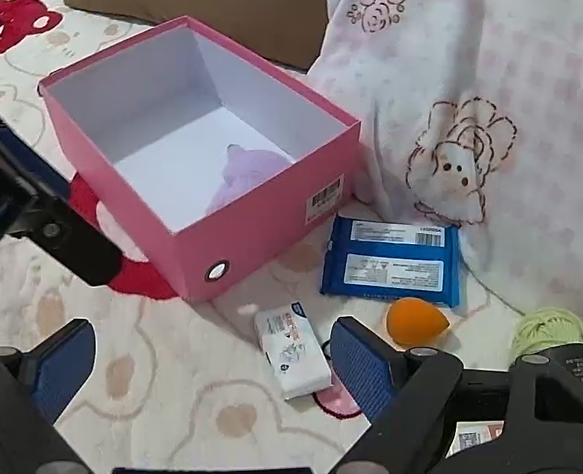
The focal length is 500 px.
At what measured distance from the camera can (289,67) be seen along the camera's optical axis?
0.651m

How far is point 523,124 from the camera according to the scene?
410 millimetres

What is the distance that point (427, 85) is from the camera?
1.461 ft

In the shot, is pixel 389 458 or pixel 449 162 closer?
pixel 389 458

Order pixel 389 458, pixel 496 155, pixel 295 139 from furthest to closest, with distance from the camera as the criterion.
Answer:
pixel 295 139
pixel 496 155
pixel 389 458

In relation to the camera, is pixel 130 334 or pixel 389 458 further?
pixel 130 334

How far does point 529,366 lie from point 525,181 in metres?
0.360

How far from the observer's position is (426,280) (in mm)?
437

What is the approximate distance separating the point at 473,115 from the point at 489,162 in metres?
0.043

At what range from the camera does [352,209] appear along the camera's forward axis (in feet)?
1.674

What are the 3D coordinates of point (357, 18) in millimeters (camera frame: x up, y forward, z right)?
(215, 484, 71)

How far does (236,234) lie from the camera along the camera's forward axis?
0.407m

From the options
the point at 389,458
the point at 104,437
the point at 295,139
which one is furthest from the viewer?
the point at 295,139

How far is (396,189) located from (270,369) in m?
0.201

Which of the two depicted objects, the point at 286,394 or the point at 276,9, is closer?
the point at 286,394

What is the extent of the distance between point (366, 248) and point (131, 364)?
0.225 meters

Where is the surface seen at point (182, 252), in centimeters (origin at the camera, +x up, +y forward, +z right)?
(-1.2, 37.5, -7.9)

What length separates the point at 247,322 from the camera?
432 mm

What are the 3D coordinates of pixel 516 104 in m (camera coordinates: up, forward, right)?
(0.111, 0.411, 0.197)

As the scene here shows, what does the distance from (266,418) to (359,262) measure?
16.0 cm

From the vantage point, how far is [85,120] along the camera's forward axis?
543 mm

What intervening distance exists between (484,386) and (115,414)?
34.0cm

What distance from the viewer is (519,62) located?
0.401 metres
